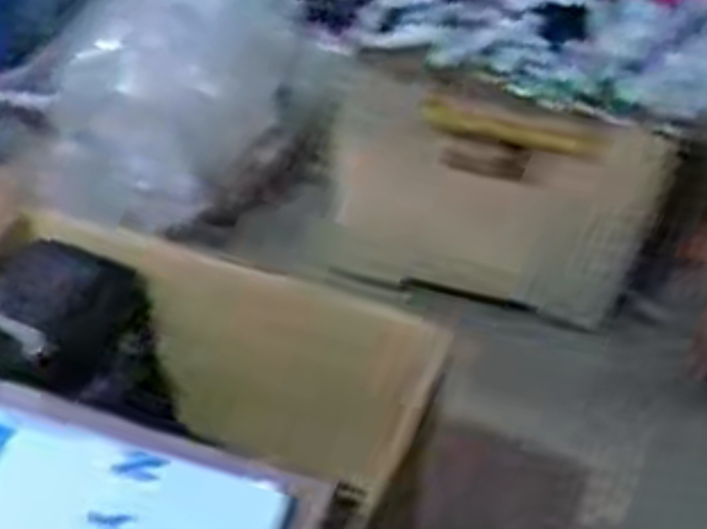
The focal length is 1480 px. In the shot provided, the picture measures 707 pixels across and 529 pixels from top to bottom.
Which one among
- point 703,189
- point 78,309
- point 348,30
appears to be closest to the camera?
point 78,309

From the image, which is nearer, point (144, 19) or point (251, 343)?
point (251, 343)

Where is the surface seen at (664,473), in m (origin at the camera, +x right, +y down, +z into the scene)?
(0.317, 0.214, 1.534)

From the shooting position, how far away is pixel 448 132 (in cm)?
150.1

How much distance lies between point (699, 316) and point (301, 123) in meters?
0.530

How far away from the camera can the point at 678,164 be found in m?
1.564

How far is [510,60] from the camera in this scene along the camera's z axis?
4.522 ft

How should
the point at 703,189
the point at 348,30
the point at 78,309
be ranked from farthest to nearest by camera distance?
the point at 703,189
the point at 348,30
the point at 78,309

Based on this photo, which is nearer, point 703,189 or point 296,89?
point 296,89

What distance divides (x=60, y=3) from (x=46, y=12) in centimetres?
1.8

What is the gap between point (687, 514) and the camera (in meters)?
1.476

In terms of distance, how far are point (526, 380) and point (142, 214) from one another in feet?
1.575

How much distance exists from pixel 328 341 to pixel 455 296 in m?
0.557

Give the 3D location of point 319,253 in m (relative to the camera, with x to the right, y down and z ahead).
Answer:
(-0.039, -0.013, 1.669)

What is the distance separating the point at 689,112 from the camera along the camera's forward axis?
4.615 feet

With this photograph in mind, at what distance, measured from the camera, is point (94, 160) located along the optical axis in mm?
1654

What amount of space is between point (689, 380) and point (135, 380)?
80.9 cm

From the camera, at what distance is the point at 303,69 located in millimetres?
1450

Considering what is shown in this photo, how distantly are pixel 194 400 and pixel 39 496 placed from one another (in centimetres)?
40.2

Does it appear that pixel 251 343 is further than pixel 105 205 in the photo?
No

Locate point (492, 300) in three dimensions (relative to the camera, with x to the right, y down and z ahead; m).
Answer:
(0.154, 0.041, 1.670)

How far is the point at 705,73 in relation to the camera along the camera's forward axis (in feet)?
4.380

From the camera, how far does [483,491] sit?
1426mm
